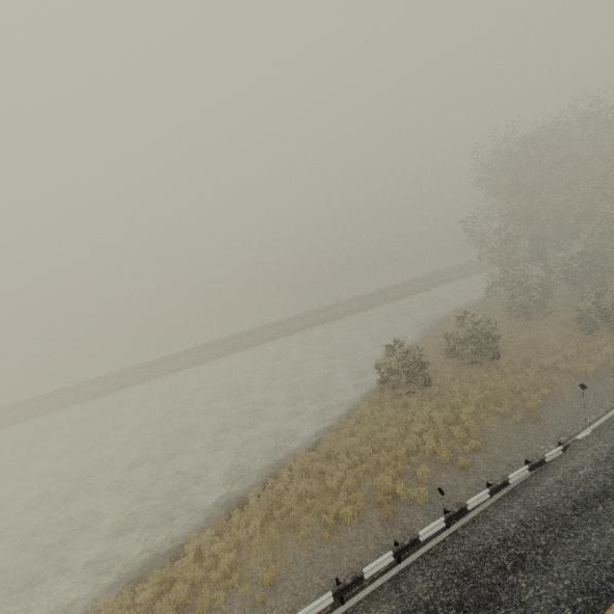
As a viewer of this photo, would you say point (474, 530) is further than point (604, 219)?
No

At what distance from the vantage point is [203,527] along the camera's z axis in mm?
13523

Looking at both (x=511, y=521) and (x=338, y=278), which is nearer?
(x=511, y=521)

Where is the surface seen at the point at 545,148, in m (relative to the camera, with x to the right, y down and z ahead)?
(17.95, -11.97, 25.39)

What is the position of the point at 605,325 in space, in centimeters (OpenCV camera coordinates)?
(1968, 124, 2266)

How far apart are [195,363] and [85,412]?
415 inches

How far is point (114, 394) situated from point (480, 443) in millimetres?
31899

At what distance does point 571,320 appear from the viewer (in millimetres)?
25346

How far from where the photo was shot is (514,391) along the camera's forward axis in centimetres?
1807

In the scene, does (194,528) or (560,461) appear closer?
(560,461)

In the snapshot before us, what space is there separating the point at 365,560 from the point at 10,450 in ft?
96.4

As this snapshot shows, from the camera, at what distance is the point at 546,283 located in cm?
2603

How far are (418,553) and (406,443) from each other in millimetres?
5007

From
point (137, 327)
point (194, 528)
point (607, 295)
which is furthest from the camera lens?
point (137, 327)

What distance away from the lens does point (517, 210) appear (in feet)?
90.5

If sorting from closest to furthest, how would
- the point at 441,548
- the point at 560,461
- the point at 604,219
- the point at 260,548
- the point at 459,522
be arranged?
the point at 441,548
the point at 459,522
the point at 260,548
the point at 560,461
the point at 604,219

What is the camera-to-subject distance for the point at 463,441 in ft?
49.0

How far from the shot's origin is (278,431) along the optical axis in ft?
64.2

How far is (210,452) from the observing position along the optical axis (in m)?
19.1

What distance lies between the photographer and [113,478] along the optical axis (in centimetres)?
1866
